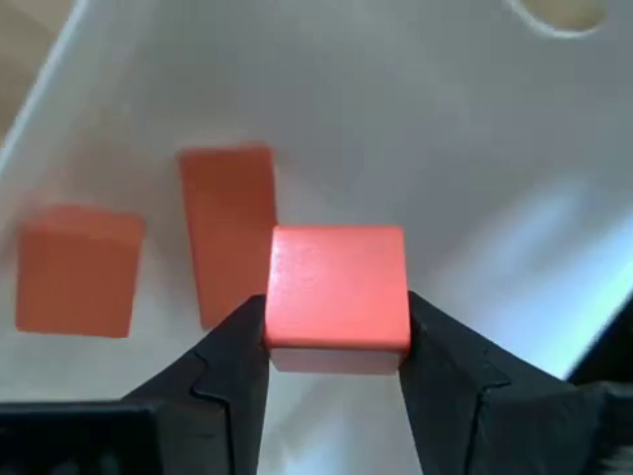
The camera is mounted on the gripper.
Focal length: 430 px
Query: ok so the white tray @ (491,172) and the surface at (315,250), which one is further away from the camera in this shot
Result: the white tray @ (491,172)
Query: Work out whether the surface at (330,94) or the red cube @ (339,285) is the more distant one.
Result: the surface at (330,94)
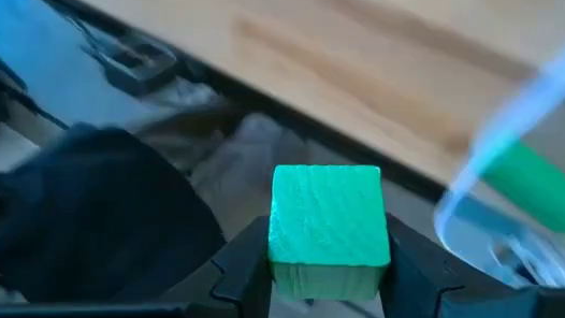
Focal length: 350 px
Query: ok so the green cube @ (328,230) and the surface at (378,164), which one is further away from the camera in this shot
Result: the surface at (378,164)
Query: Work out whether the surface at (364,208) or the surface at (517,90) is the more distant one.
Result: the surface at (517,90)
